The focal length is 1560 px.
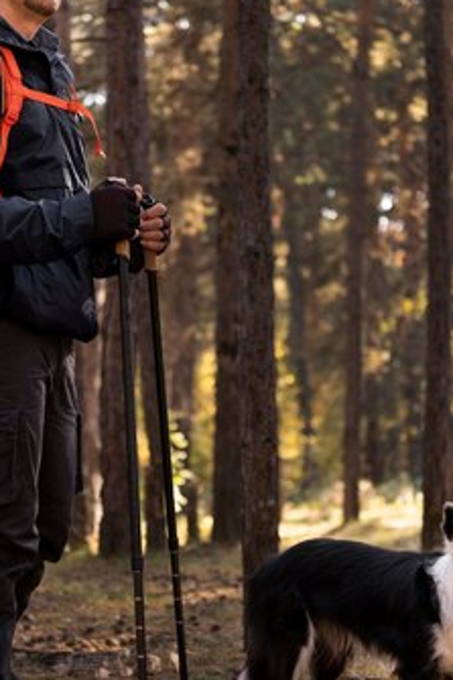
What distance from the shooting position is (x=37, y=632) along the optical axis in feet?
34.7

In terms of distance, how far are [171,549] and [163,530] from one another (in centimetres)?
1155

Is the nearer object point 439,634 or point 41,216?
point 41,216

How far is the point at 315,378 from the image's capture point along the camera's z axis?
45750 millimetres

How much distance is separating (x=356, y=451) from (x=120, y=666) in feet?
53.6

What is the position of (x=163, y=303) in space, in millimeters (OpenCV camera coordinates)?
(-1343, -780, 33284)

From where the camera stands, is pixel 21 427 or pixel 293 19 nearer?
pixel 21 427

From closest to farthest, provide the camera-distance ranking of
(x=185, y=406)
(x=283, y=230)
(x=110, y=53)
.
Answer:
(x=110, y=53) < (x=185, y=406) < (x=283, y=230)

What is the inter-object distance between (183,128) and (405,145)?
21.7ft

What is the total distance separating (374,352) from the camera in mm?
30944

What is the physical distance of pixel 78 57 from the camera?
28296mm

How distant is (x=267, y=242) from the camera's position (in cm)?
944

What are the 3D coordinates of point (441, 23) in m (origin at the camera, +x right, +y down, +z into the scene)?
(2.17, -3.20, 15.79)

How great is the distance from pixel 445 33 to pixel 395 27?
1203 cm

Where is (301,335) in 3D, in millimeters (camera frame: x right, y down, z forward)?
(2333, -126, 48446)

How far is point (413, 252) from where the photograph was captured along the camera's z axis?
3227 centimetres

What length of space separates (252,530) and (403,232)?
25.1 m

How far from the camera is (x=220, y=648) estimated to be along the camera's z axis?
9838 millimetres

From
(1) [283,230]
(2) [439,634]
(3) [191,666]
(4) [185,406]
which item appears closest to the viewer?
(2) [439,634]

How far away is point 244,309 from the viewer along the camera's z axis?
9424mm

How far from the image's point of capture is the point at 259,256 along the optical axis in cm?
943

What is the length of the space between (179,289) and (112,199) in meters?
24.7

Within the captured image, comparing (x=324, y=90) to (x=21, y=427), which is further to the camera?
(x=324, y=90)
